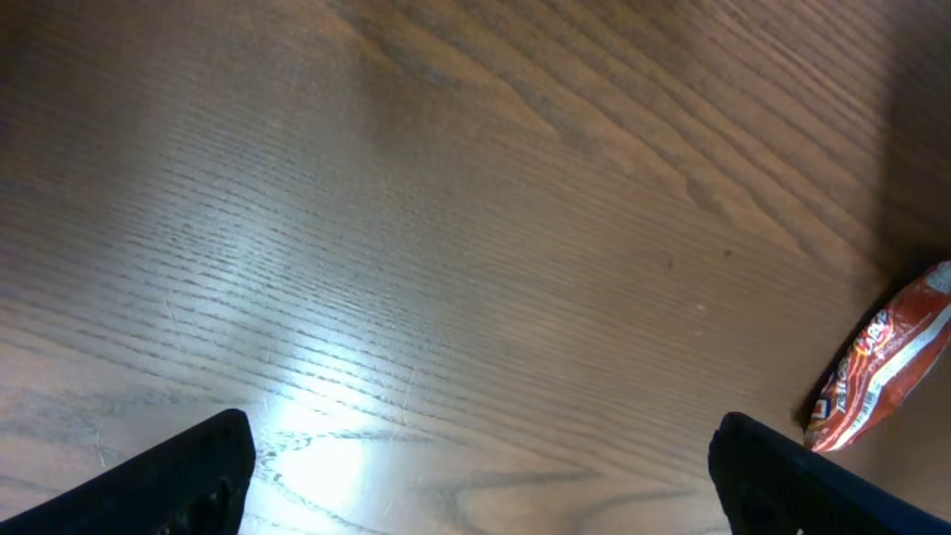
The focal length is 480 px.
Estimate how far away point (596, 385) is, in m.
0.295
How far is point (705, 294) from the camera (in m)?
0.291
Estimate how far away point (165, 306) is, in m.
0.227
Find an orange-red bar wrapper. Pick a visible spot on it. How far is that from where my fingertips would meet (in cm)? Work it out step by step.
Where the fingertips would meet: pixel (474, 439), depth ≈ 9.5 cm
Orange-red bar wrapper: pixel (896, 348), depth ≈ 31.5 cm
Ahead = object depth − fingertip depth = 31.5 − 9.5 = 22.0 cm
Right of the fingertips ≈ 27.6 cm
Down from the fingertips ≈ 1.9 cm
Distance = √(ahead² + right² + down²) = √(22.0² + 27.6² + 1.9²) = 35.3 cm
